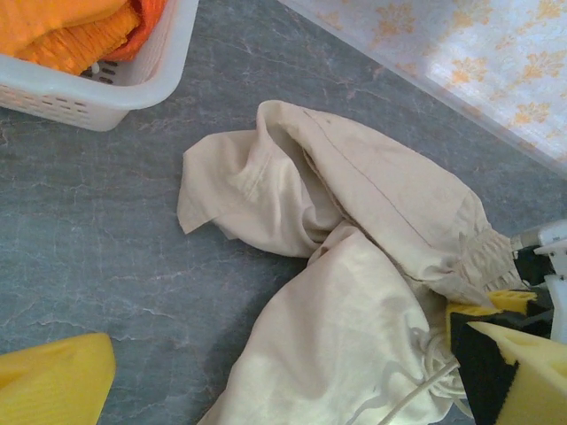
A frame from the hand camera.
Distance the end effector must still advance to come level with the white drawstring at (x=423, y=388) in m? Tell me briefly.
0.120 m.
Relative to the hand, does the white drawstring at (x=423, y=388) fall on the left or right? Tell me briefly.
Should be right.
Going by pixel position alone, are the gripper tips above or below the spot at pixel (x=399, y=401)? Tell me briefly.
The gripper tips appear above the spot at pixel (x=399, y=401) in the image.
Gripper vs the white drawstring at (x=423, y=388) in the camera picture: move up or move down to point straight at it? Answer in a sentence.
I'd say down.
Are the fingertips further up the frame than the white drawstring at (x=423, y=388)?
Yes.
